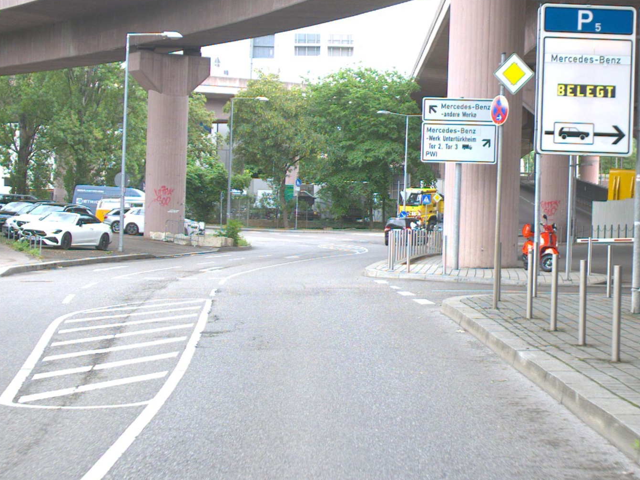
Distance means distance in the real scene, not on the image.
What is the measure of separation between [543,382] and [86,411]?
15.0 ft

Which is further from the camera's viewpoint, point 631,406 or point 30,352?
point 30,352

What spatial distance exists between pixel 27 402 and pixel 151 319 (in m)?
10.0

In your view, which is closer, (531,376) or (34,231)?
(531,376)

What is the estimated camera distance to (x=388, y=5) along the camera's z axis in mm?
62858

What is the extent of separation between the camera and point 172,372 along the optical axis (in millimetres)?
16086

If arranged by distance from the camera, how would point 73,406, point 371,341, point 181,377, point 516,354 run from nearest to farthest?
1. point 73,406
2. point 181,377
3. point 516,354
4. point 371,341

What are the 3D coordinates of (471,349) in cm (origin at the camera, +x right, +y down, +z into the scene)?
(174, 125, 1873)

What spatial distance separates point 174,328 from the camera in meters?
21.3

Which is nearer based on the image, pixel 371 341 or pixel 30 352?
pixel 30 352

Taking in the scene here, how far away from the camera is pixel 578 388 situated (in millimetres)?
13242

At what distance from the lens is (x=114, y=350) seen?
18.3 m

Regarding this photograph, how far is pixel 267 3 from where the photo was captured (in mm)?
66466

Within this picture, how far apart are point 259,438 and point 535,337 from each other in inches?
300

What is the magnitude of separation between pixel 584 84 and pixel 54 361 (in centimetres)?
930

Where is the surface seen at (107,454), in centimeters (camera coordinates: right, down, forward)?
(-138, 138, 1062)

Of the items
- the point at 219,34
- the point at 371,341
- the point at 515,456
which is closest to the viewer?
the point at 515,456

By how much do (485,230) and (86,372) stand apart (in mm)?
27629

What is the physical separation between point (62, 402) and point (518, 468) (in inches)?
186

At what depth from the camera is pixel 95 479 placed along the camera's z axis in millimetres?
9539

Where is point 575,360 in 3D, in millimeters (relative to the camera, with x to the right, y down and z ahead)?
(2449, 1146, 15608)

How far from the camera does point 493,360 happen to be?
57.6 feet

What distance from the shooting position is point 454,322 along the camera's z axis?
22547 millimetres
